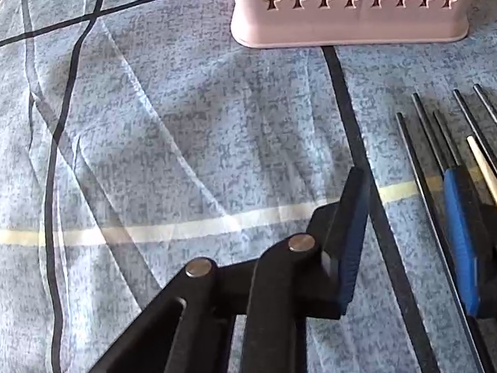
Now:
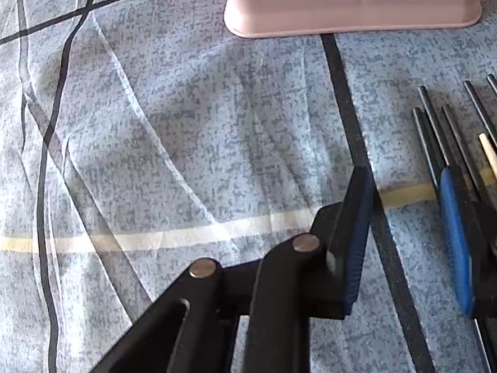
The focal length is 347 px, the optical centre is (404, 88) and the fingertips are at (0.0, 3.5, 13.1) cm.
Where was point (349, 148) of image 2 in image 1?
[349, 148]
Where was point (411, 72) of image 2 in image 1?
[405, 80]
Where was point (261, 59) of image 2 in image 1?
[267, 67]
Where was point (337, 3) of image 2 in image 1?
[337, 18]
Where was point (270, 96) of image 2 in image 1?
[277, 100]
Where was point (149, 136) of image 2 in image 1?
[162, 134]
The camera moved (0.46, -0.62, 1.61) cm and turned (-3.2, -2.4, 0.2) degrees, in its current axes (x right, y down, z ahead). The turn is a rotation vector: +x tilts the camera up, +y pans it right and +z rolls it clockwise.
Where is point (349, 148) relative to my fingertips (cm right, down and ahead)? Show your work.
Same point in image 1: (349, 148)
Lens distortion: small
With the camera's turn undone = (349, 148) rotated by (3.2, 2.4, -0.2) degrees = (364, 128)
Disparity in y = 128 - 148 = -20 px
Pixels from centre = 128 - 88 = 40 px
Depth = (focal length * move down - pixels from centre * move ahead) / disparity = (347 * (-0.62) - 40 * 1.61) / (-20) = (-215.14 - 64.4) / (-20) = -279.54 / (-20) = 14.0 cm
Right of the camera = (x - centre x) * depth / focal length = (349 - 404) * 14.0 / 347 = -2.2 cm
Down from the camera = (y - centre y) * depth / focal length = (148 - 88) * 14.0 / 347 = 2.4 cm
Offset = (right, down, depth) - fingertips = (-2.2, 2.4, 14.0) - (0.0, 3.5, 13.1) = (-2.2, -1.1, 0.9) cm
Is that point where the fingertips would close? maybe
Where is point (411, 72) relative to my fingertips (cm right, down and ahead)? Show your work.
Same point in image 1: (405, 80)
Lens distortion: small
With the camera's turn undone = (405, 80) rotated by (3.2, 2.4, -0.2) degrees = (420, 61)
Disparity in y = 61 - 72 = -11 px
Pixels from centre = 61 - 88 = -27 px
Depth = (focal length * move down - pixels from centre * move ahead) / disparity = (347 * (-0.62) - (-27) * 1.61) / (-11) = (-215.14 - (-43.47)) / (-11) = -171.67 / (-11) = 15.6 cm
Right of the camera = (x - centre x) * depth / focal length = (411 - 404) * 15.6 / 347 = 0.3 cm
Down from the camera = (y - centre y) * depth / focal length = (72 - 88) * 15.6 / 347 = -0.7 cm
Offset = (right, down, depth) - fingertips = (0.3, -0.7, 15.6) - (0.0, 3.5, 13.1) = (0.3, -4.2, 2.5) cm
Is that point where the fingertips would close? no
